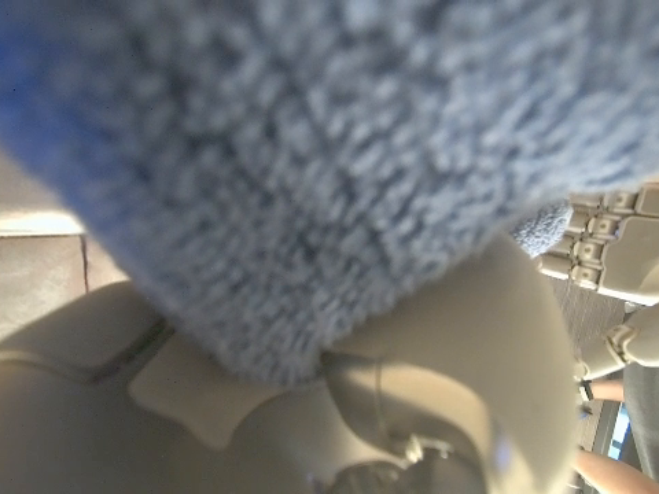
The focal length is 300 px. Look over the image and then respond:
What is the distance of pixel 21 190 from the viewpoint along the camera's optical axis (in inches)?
13.70

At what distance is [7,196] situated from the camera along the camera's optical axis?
1.122 feet

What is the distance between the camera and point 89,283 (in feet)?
1.317

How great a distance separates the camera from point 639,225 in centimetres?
24.8

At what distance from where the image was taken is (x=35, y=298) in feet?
1.190

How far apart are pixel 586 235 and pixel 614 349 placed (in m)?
0.088

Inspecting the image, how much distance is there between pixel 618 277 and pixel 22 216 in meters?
0.605

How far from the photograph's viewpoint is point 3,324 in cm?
34.5

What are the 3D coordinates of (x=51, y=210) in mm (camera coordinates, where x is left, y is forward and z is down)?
(334, 365, -40)

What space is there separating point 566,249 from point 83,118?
13.35 inches

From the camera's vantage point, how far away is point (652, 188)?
0.245 meters

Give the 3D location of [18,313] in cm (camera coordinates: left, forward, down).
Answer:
(36.4, 35.3, 7.3)

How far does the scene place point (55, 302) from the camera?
0.377 m

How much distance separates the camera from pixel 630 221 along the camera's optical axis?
0.821 ft

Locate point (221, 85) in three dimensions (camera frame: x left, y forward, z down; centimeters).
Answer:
(1.4, 4.1, -2.0)
